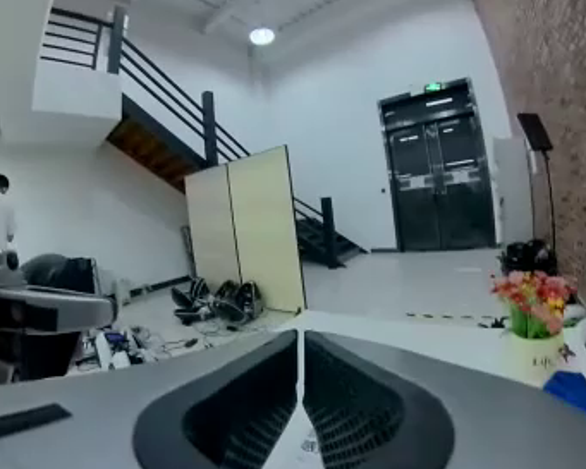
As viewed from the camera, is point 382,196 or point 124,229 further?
point 382,196

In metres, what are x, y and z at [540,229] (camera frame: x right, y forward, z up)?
(3.370, 2.715, -0.005)

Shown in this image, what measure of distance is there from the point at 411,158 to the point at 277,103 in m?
3.739

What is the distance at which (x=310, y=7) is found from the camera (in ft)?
16.271

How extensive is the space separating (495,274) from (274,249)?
296.3 cm

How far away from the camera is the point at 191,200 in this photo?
11.654 ft

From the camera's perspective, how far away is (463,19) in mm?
3531

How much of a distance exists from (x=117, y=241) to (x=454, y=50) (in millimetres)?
7154

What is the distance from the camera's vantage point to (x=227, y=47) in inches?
218.99

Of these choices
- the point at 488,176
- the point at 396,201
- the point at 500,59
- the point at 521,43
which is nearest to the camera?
the point at 521,43

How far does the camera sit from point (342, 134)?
552.8 centimetres

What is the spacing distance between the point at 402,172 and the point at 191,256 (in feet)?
15.291

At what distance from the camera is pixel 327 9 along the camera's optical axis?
4.930 m

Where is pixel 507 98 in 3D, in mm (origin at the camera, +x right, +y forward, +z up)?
(3683, 3272, 2254)

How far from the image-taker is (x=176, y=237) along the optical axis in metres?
4.809

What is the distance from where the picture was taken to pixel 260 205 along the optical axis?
2.867 metres

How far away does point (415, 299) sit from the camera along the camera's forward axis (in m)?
2.756

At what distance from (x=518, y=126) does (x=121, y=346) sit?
5.399 metres

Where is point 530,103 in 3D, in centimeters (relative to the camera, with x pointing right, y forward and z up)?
(291.3, 223.5, 154.1)

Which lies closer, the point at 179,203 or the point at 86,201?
the point at 86,201

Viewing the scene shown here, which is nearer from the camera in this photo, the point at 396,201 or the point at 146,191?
the point at 146,191

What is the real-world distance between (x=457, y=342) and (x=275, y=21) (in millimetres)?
7492

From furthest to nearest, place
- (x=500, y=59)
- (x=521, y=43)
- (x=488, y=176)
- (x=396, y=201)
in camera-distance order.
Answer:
(x=396, y=201)
(x=488, y=176)
(x=500, y=59)
(x=521, y=43)
